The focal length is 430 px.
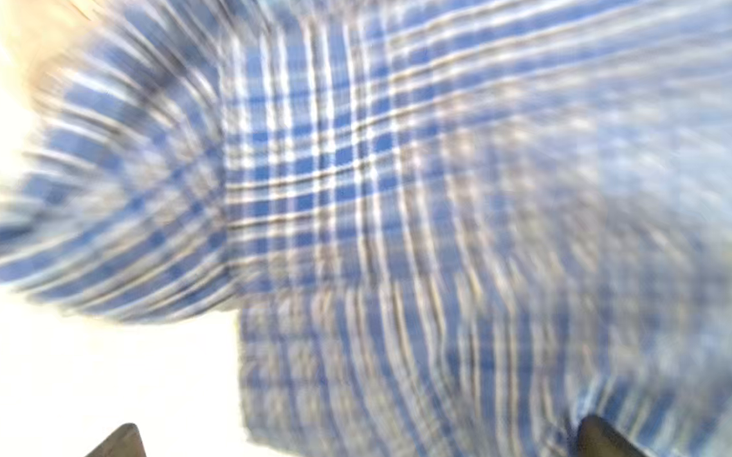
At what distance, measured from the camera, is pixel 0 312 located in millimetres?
188

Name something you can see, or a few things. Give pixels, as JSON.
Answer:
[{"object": "shirt", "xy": [421, 166]}]

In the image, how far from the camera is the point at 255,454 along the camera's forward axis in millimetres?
194

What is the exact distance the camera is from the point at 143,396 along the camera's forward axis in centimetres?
19.1

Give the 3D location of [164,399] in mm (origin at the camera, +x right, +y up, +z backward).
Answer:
(-88, -68, -192)

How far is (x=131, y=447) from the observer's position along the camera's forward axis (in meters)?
0.089

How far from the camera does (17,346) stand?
18.8cm

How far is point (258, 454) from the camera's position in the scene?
19.4cm

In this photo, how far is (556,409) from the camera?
101 millimetres

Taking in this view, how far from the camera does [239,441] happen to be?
0.194 meters
